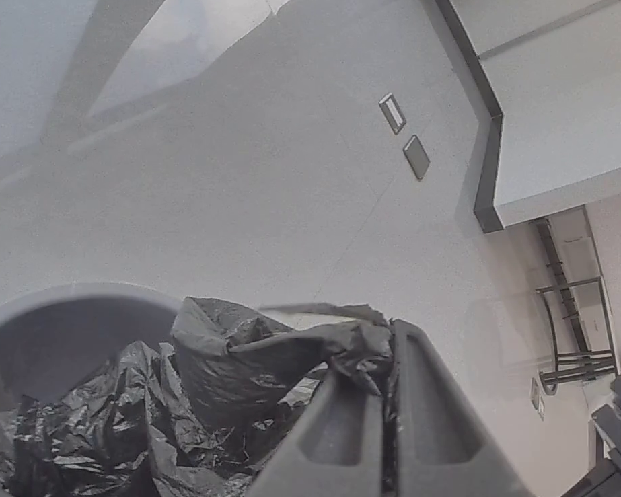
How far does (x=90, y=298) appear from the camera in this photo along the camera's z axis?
0.20 metres

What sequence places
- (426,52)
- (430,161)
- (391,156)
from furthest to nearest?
1. (426,52)
2. (430,161)
3. (391,156)

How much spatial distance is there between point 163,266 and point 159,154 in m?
0.16

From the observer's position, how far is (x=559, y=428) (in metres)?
1.91

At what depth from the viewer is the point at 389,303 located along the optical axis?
2.732ft

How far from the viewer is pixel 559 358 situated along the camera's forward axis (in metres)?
2.07

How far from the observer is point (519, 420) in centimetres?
136.5

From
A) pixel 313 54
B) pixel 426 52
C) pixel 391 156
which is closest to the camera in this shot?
pixel 313 54

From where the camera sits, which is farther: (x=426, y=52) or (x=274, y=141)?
(x=426, y=52)

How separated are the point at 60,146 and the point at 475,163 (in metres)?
1.64

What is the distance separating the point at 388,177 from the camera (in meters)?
0.92

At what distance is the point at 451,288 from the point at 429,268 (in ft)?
0.51

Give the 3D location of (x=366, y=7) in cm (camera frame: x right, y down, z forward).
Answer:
(17.6, -84.6, 102.6)

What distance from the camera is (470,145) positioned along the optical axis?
1.56 meters

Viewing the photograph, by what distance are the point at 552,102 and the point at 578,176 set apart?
3.214 ft

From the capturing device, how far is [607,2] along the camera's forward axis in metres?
1.23

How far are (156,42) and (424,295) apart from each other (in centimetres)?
86.7

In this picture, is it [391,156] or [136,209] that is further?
[391,156]

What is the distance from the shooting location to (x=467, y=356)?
3.560ft

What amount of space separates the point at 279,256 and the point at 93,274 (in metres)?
0.30

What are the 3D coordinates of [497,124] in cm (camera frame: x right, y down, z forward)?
(121.4, -76.8, 194.5)

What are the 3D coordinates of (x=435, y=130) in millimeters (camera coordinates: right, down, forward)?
(489, -453, 1252)
